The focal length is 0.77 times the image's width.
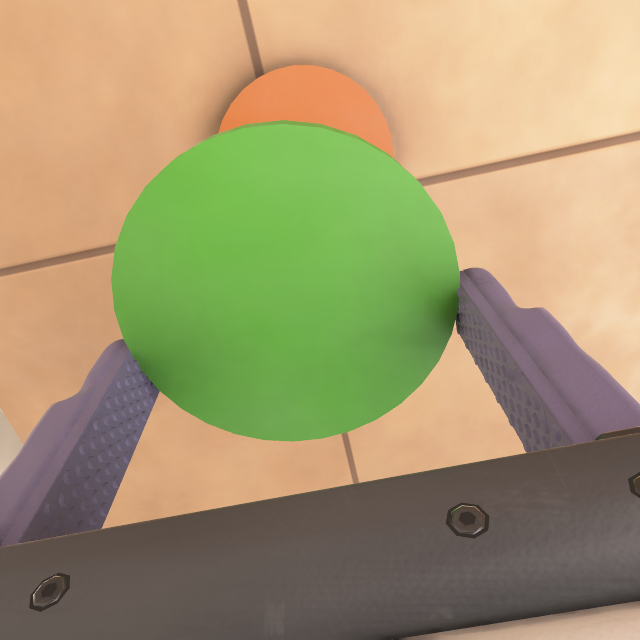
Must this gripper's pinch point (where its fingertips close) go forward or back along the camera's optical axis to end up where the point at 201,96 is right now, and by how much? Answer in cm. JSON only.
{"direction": "forward", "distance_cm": 9.6}

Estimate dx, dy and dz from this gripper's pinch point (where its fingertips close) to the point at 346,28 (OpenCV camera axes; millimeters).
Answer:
(19, -143, 84)

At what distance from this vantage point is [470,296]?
12.9 centimetres

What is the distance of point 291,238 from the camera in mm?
129

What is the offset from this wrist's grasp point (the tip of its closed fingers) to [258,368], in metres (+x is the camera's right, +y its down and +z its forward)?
(-0.012, 0.010, -0.005)

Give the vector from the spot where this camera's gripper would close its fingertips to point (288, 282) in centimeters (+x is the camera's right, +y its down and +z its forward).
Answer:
(-0.2, -1.4, -1.7)

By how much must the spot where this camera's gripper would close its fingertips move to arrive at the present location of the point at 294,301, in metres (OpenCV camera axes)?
(-0.001, -0.009, -0.015)

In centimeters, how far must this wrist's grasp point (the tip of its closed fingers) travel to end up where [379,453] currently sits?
23.3

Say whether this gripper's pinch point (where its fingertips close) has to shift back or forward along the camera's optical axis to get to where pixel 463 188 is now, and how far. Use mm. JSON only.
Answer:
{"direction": "forward", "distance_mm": 121}

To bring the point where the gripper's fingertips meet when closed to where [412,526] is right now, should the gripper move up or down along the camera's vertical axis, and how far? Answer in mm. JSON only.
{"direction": "down", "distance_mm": 20}

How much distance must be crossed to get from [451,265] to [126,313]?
9.0cm

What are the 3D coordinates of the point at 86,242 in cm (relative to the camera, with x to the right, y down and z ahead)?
(-13.2, -4.4, 28.1)

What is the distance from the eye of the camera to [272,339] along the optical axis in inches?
5.63

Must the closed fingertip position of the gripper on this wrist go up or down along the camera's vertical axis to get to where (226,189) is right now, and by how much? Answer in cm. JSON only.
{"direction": "up", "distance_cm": 3.6}

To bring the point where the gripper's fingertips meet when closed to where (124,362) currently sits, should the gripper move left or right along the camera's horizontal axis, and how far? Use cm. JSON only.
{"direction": "left", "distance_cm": 4.8}

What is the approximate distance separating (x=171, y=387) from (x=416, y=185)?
0.09 m

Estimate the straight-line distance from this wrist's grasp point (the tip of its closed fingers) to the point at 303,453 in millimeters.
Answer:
226

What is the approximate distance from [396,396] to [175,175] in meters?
0.09

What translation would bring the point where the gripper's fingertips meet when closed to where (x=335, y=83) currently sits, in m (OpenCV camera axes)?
(0.014, -0.116, 0.082)

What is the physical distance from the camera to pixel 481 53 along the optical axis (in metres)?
0.24
